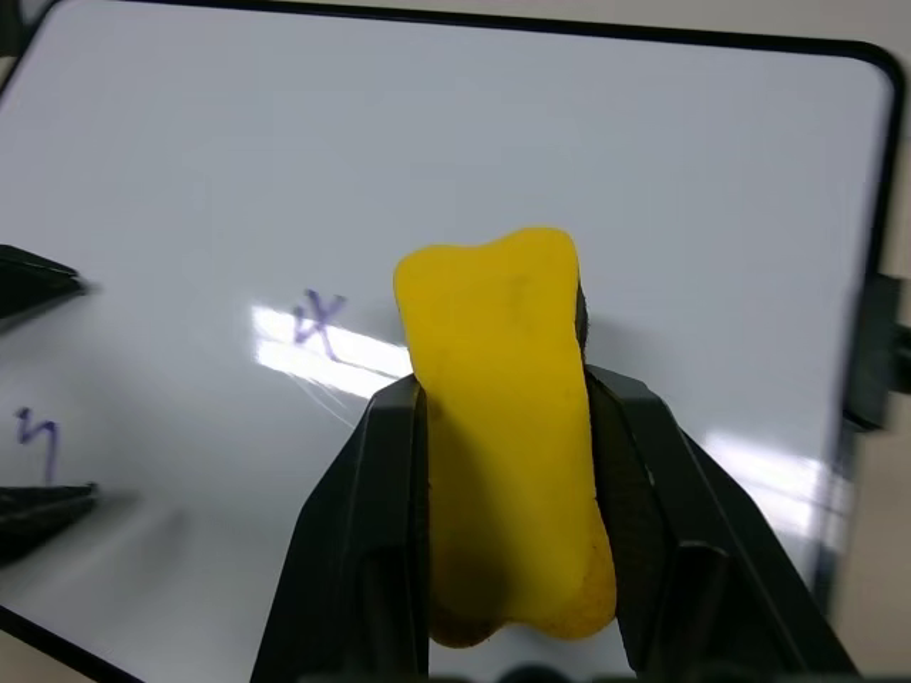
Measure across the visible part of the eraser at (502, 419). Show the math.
True span ≈ 6.4 cm
Edges: (482, 245), (527, 625)
Apparent span = √((527 - 482)² + (625 - 245)²) = 383 px
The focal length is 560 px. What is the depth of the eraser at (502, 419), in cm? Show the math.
Distance from the camera = focal length · true span / apparent span = 560 · 6.4 / 383 = 9.4 cm
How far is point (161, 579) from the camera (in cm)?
13.5
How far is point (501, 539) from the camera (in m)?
0.085
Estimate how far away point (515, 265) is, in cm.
10.1
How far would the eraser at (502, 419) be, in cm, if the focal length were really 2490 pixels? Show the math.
Distance from the camera = focal length · true span / apparent span = 2490 · 6.4 / 383 = 41.6 cm
